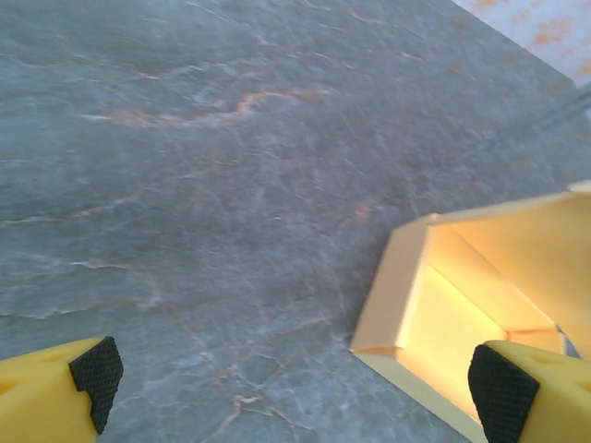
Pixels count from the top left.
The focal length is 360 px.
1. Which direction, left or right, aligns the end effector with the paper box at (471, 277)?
right
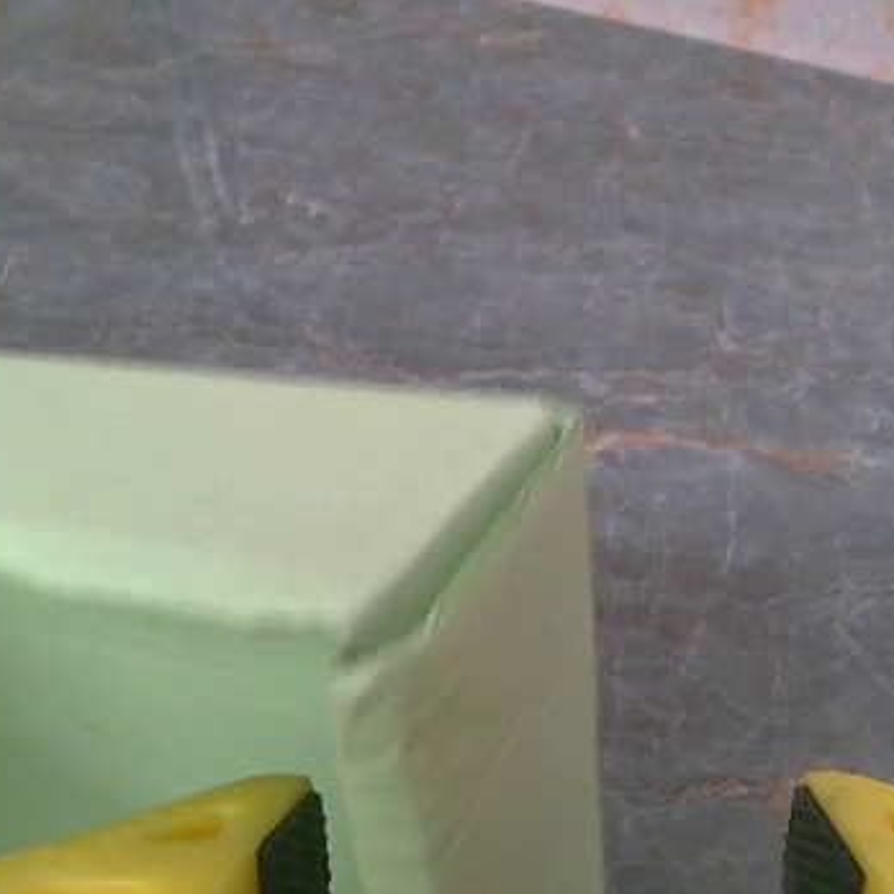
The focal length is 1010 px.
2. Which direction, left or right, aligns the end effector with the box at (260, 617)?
left
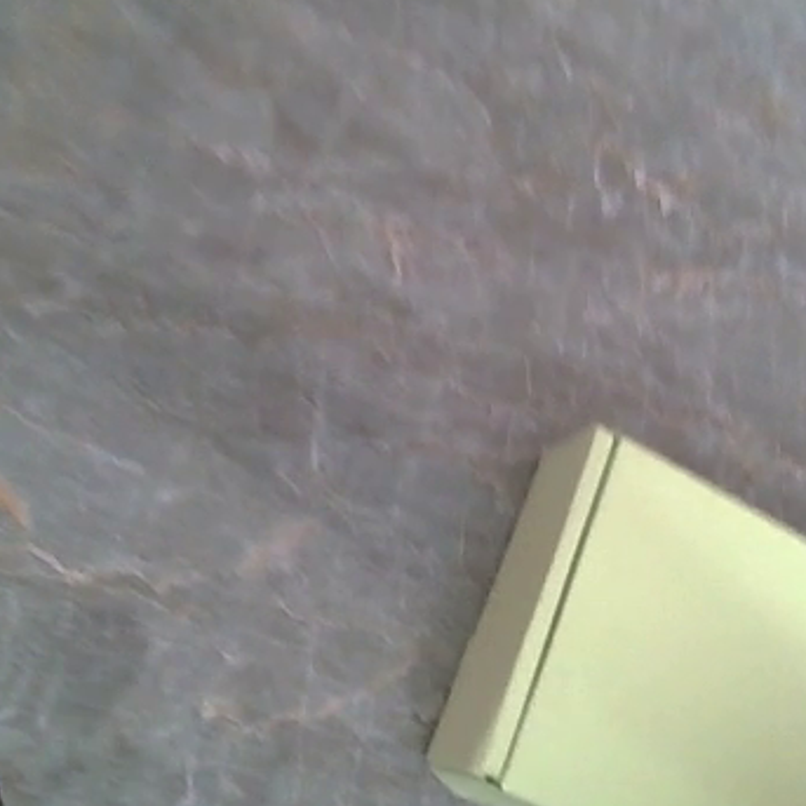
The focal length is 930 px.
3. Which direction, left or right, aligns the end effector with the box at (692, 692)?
right
